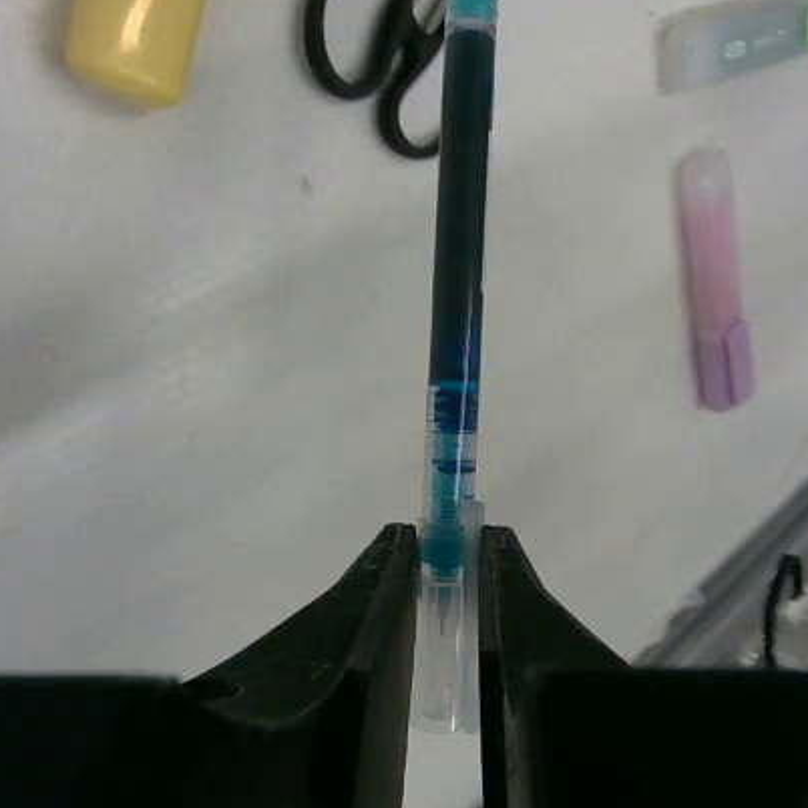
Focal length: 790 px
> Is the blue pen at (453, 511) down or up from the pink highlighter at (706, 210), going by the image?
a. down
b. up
a.
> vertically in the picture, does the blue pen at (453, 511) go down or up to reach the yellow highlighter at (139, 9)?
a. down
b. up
b.
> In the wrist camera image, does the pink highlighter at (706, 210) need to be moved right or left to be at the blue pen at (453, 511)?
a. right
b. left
b.
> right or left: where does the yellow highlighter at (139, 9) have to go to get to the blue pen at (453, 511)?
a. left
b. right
b.
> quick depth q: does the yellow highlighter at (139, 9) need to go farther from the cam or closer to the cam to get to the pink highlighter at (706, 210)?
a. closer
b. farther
b.
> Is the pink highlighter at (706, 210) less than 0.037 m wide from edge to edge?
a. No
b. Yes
b.
